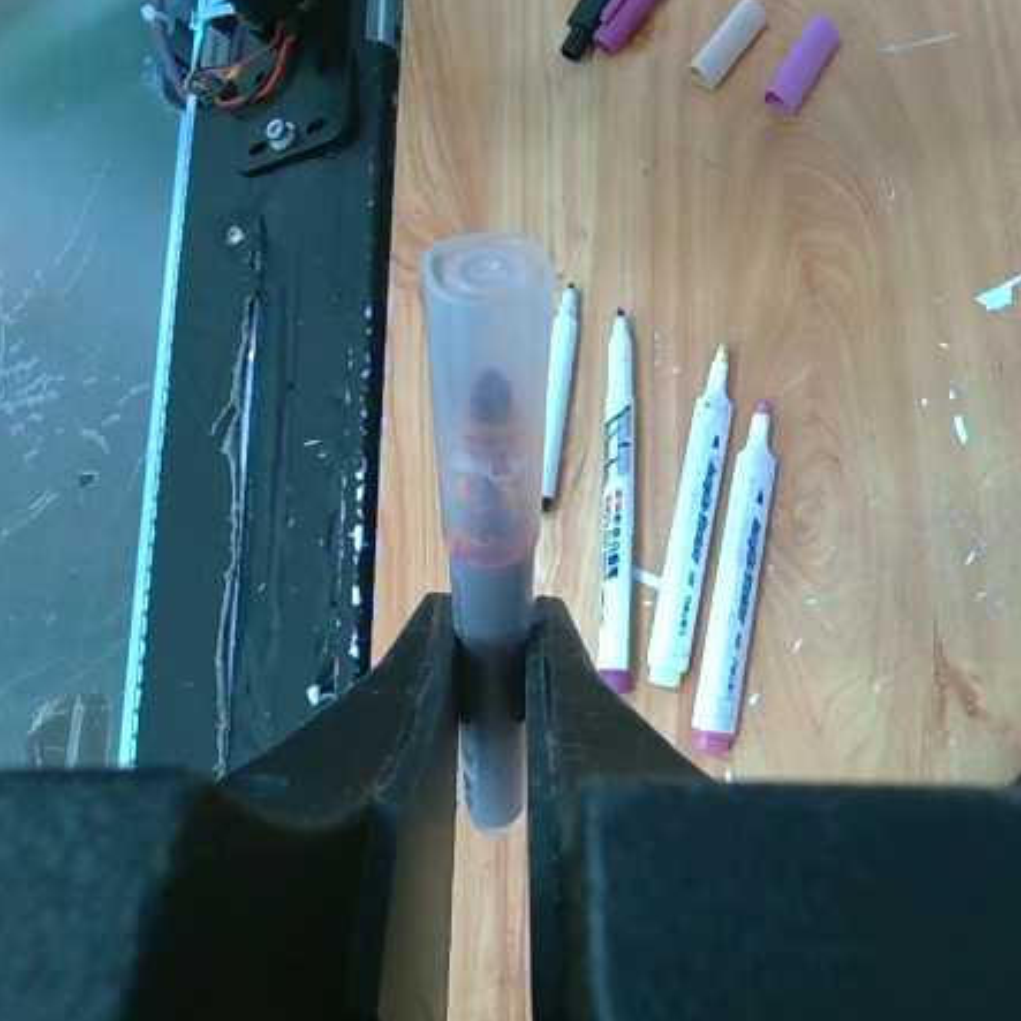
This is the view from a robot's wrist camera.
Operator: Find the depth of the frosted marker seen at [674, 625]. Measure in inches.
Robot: Approximately 11.0 inches.
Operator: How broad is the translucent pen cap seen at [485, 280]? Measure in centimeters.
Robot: Approximately 1.2 centimeters.
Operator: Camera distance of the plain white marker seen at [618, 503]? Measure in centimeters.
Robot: Approximately 29.7 centimeters.
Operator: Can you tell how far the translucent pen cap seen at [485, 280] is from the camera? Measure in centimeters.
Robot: Approximately 8.4 centimeters.
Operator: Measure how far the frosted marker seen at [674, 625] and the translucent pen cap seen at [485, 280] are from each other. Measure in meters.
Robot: Approximately 0.210 meters.
